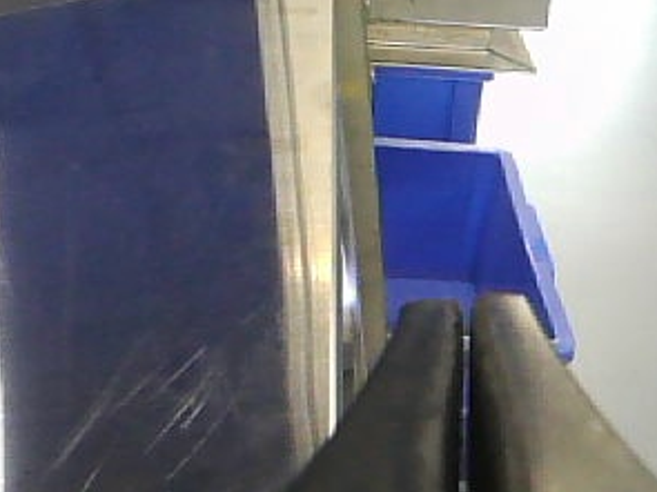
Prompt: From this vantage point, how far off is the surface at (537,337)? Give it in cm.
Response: Maybe 10.5 cm.

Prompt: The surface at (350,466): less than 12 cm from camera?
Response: yes

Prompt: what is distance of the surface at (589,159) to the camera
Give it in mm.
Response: The surface at (589,159) sits about 1936 mm away.

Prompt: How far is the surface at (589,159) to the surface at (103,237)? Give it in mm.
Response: roughly 1616 mm

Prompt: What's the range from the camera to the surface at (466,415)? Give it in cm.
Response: It's roughly 10.6 cm from the lens.

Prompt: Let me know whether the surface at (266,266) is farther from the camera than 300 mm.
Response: yes

